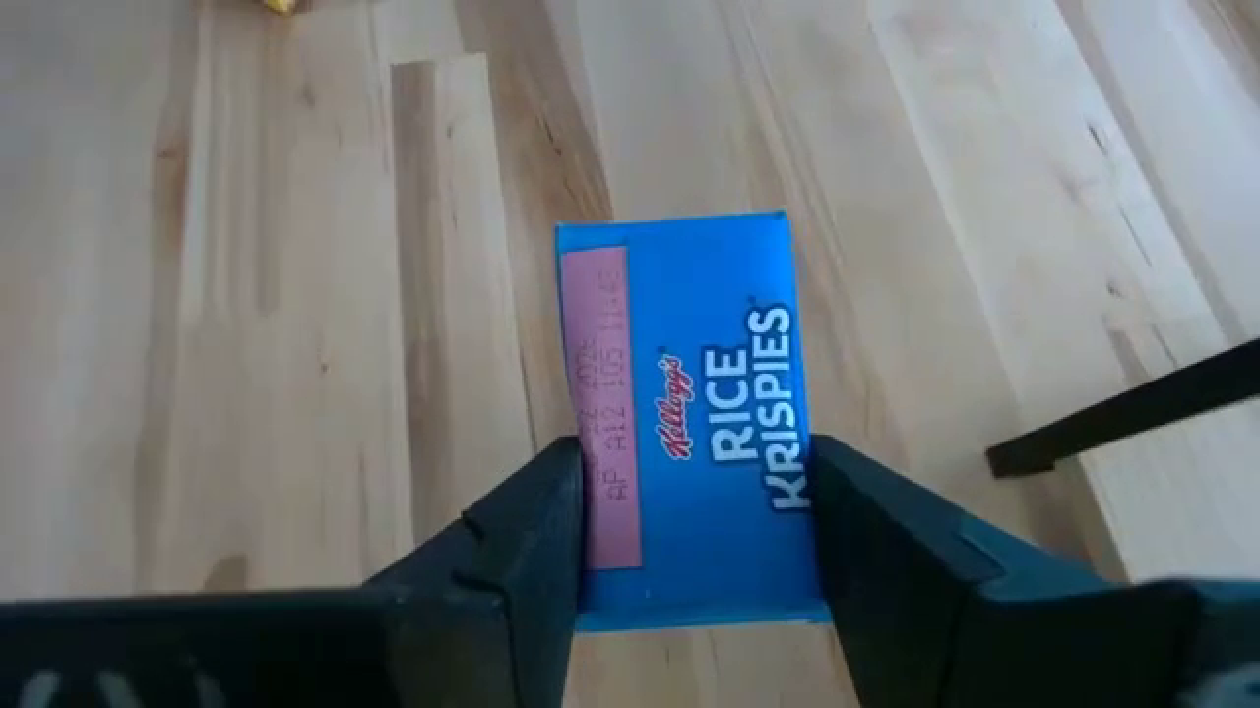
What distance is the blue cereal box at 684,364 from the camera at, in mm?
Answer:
108 millimeters
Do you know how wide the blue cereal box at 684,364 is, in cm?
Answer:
3.7 centimeters
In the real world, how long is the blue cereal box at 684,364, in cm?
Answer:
6.8 centimeters
